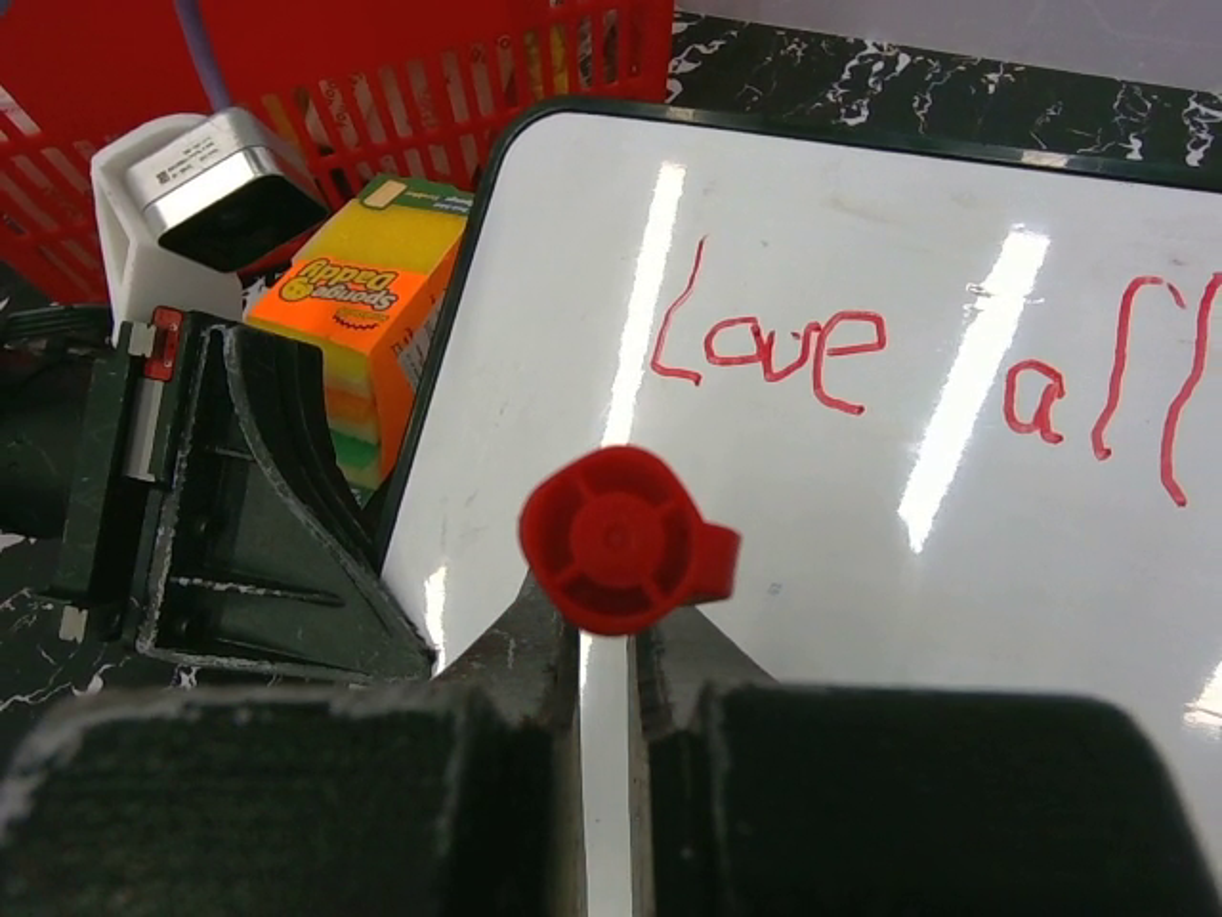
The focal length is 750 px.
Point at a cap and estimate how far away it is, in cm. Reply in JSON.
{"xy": [621, 549], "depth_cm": 6.8}
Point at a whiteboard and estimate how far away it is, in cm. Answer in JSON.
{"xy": [902, 449], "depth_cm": 20.0}
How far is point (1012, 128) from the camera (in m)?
0.482
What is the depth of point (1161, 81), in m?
0.496
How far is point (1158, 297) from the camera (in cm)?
18.9
